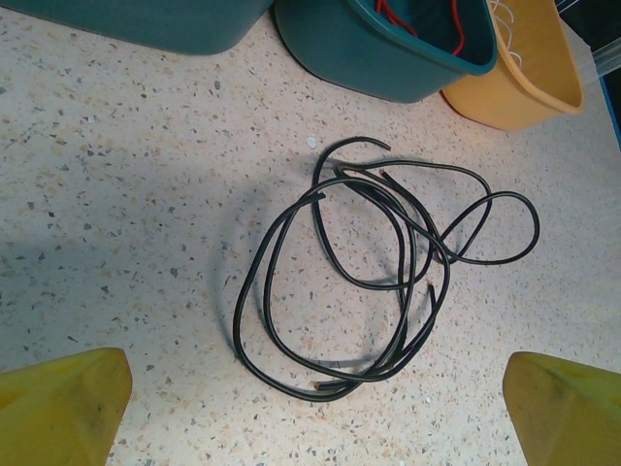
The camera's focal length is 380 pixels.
Is the dark teal bin seen at 340,39 right of the gripper or left of it?
Answer:
right
Please report the left/right offset of the orange bin seen at 518,96 from the gripper. In centimetres, please. Say it as you would aloud.
Answer:
sixteen centimetres right
Along the approach axis only, how far from the fingertips to the orange bin seen at 518,96, in centimetres? Say it as you would aloud.
Answer:
twenty-six centimetres
In the picture from the camera on the wrist, what's the up/down difference between the orange bin seen at 518,96 and the gripper's direction line, in centimetres? Say it as you would aloud.
Answer:
three centimetres up
remaining end effector advance to the dark teal bin seen at 340,39, in centimetres? Say it as you would aloud.
Answer:
seventeen centimetres
